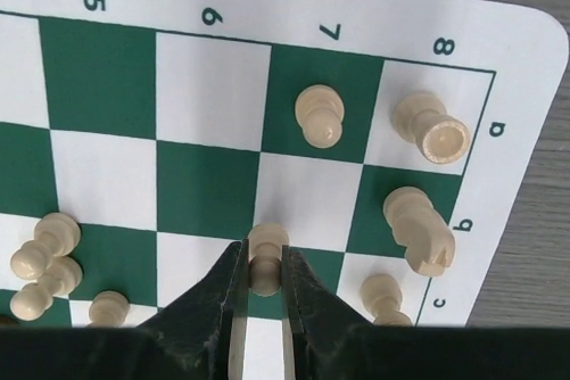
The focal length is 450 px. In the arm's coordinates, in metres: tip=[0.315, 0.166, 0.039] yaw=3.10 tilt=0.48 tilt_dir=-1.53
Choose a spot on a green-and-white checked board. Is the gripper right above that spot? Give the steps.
Green-and-white checked board: pixel (127, 88)
Going straight down, the gripper lands at: (264, 257)
Offset right in the image ≈ -0.047 m
Offset up in the image ≈ 0.052 m
Image right, in the arm's axes = (cos(yaw), sin(yaw)) = (cos(3.10), sin(3.10)) = (-0.999, 0.042)
Image up, in the arm's axes = (-sin(yaw), cos(yaw)) = (-0.042, -0.999)
Move = offset right × image right + offset up × image up = -0.047 × (-0.999, 0.042) + 0.052 × (-0.042, -0.999) = (0.045, -0.054) m
Goal = tip + move = (0.315, 0.166) + (0.045, -0.054) = (0.360, 0.112) m
Distance to move = √(0.045² + (-0.054)²) = 0.070 m
Lined up (within 0.02 m)? 0.070 ≥ 0.02, so no
